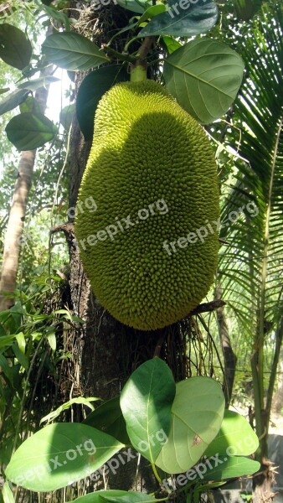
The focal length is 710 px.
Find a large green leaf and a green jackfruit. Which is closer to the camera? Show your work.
Large green leaf: pixel (60, 456), depth ≈ 102.8 cm
Green jackfruit: pixel (147, 208), depth ≈ 121.6 cm
Comparison: 102.8 < 121.6
Answer: large green leaf
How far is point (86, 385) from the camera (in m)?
1.300
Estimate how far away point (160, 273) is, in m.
1.192
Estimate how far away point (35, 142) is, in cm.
154.2
